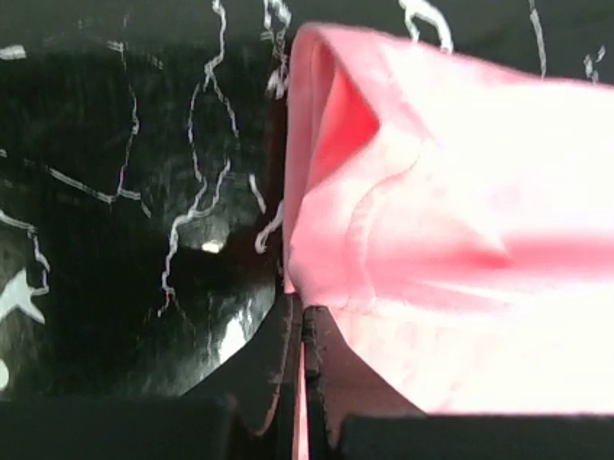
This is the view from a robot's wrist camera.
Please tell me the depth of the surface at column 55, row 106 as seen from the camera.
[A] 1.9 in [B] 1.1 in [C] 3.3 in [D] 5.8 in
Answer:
D
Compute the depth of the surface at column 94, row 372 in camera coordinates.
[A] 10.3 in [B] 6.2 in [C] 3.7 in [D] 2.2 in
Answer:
B
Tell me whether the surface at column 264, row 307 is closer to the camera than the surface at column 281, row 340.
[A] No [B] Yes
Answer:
A
